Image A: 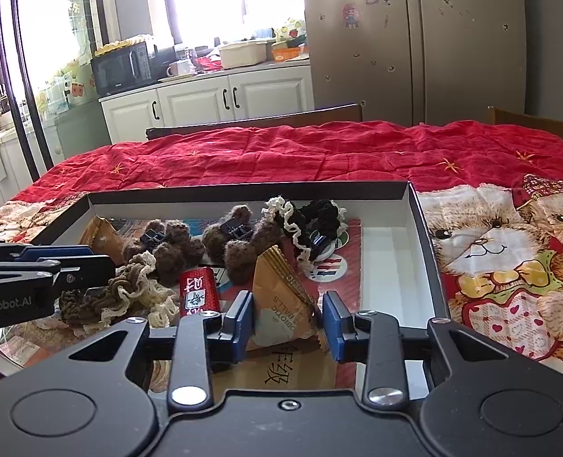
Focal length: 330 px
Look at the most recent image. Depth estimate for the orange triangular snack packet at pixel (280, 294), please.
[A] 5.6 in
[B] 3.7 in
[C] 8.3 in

A

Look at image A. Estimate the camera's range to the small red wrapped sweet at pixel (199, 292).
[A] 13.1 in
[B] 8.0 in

B

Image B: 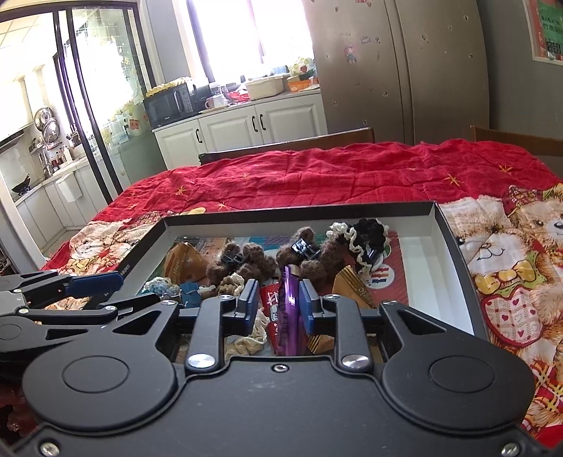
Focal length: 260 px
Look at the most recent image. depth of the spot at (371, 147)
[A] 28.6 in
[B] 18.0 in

B

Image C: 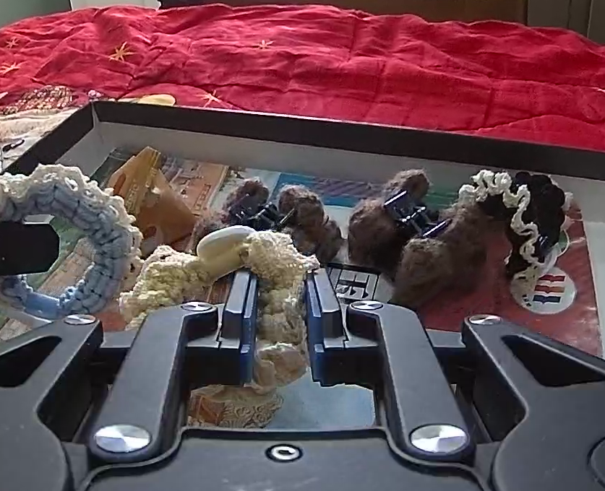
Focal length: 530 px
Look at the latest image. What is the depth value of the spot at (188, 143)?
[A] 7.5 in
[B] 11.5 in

B

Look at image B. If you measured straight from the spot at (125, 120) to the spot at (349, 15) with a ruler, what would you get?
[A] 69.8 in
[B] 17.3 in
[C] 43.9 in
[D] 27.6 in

A

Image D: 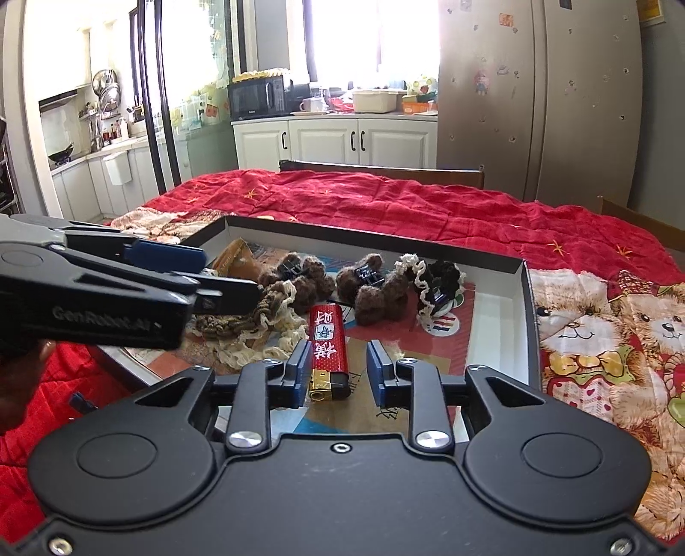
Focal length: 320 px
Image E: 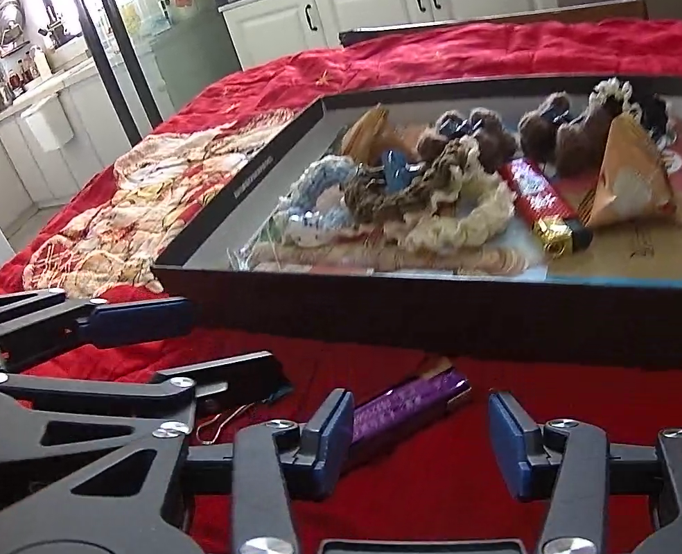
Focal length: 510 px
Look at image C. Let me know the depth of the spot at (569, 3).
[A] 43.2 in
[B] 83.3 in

A

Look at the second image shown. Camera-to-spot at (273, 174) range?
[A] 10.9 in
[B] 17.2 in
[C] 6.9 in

B

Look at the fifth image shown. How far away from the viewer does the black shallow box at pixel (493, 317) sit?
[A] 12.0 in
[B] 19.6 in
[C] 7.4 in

C

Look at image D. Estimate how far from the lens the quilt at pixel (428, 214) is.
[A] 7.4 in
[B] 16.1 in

B

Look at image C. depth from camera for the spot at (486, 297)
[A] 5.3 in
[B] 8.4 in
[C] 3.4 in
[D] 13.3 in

B

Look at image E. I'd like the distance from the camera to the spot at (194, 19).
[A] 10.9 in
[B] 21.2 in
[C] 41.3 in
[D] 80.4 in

D

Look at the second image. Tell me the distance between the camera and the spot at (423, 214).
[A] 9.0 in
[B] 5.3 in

A

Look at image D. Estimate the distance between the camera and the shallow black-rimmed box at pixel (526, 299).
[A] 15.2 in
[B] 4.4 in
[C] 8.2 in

C

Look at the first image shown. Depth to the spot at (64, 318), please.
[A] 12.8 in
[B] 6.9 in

B

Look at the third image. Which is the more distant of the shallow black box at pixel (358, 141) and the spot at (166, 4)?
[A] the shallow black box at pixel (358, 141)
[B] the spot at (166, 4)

B

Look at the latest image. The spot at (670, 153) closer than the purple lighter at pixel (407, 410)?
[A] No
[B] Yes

A

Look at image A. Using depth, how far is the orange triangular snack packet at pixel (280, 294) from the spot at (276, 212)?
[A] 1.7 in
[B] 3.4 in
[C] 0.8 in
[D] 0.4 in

B

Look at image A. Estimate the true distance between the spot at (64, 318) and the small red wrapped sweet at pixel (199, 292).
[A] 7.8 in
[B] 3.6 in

B

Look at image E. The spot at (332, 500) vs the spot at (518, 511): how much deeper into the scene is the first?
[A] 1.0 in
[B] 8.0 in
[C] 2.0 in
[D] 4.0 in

A

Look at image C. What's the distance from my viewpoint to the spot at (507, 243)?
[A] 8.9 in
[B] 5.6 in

A

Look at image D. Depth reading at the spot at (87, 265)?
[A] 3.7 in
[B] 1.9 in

A

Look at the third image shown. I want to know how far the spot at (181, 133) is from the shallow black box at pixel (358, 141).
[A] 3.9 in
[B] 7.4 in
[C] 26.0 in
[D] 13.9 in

A

